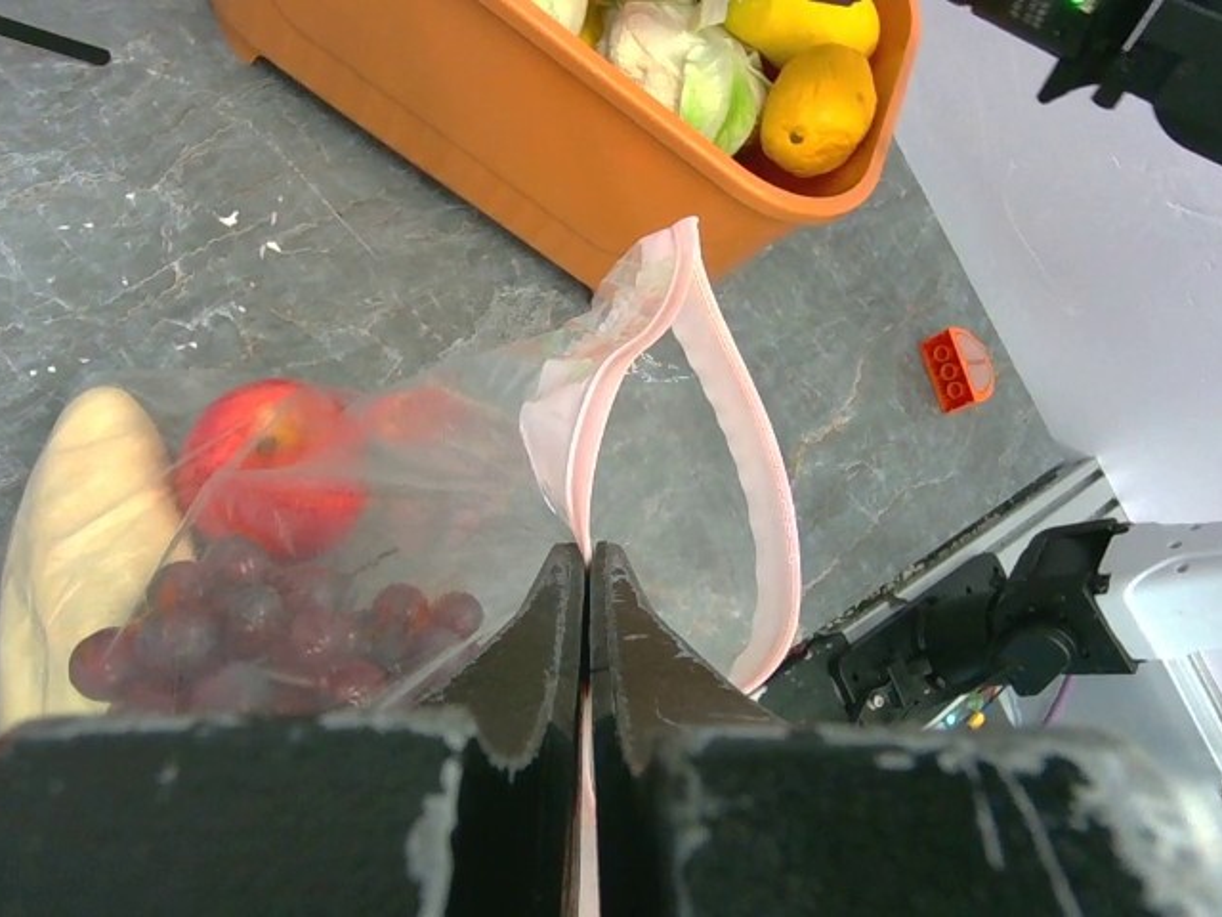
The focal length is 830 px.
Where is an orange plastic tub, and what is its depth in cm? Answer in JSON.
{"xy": [464, 77], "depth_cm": 39.6}
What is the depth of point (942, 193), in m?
0.779
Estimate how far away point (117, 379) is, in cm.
38.2
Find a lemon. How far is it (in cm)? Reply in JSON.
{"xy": [820, 109], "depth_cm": 43.4}
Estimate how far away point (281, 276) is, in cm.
43.5
